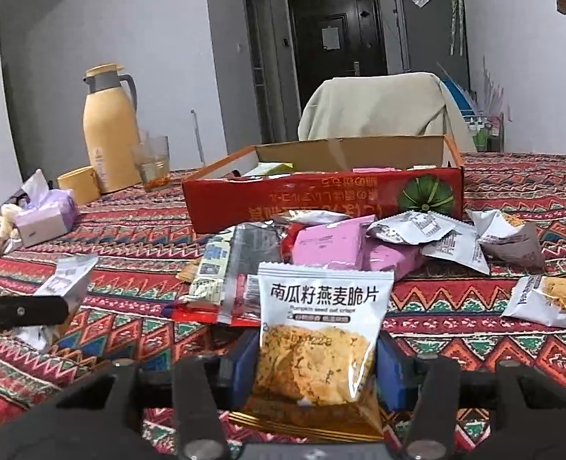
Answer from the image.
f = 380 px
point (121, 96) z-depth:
79 cm
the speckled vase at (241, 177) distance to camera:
Not in frame
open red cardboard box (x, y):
(316, 198)
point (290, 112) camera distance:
447 cm
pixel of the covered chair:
(382, 106)
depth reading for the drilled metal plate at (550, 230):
No drilled metal plate in this image
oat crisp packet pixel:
(321, 330)
